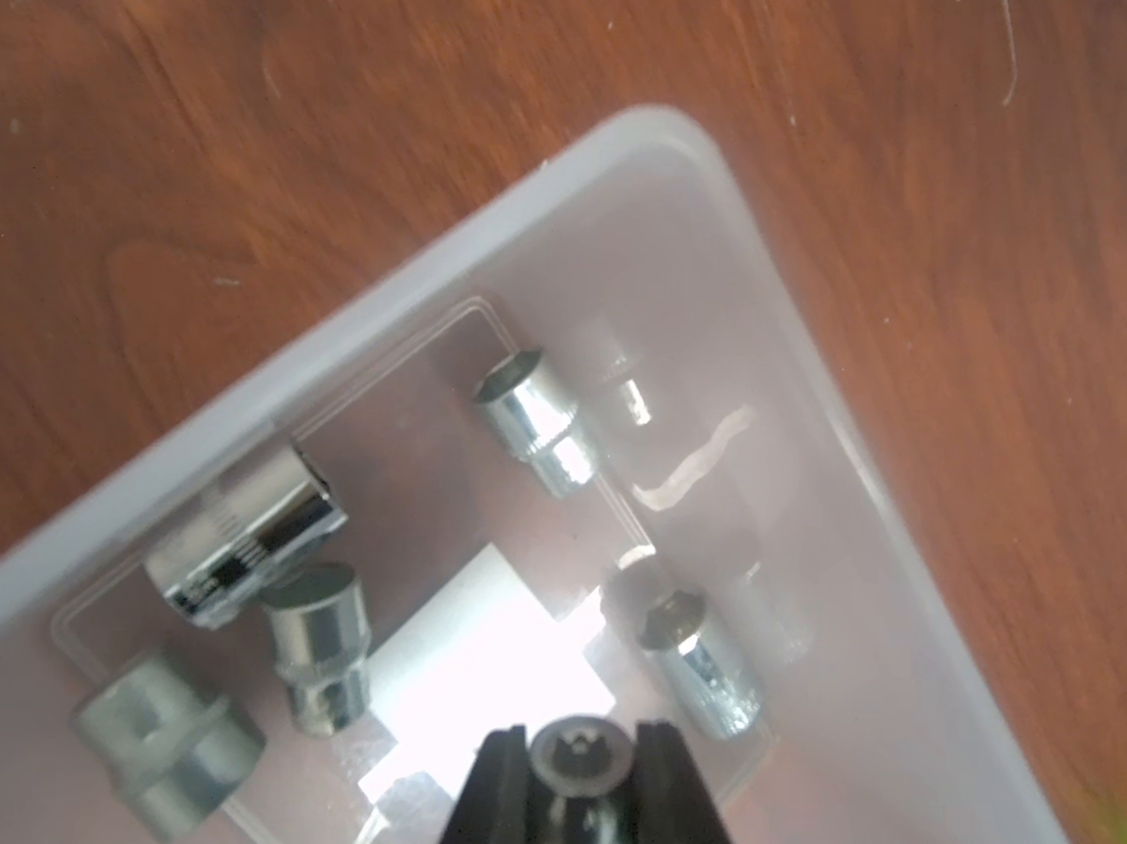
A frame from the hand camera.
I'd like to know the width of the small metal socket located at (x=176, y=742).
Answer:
2.4cm.
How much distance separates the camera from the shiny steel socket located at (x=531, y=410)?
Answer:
12.4cm.
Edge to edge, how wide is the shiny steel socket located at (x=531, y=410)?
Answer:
1.5cm.
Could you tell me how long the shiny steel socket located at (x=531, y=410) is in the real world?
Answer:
2.8cm.
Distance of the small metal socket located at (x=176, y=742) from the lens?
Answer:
10.1cm.
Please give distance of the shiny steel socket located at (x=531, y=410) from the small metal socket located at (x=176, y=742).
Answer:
7.3cm.
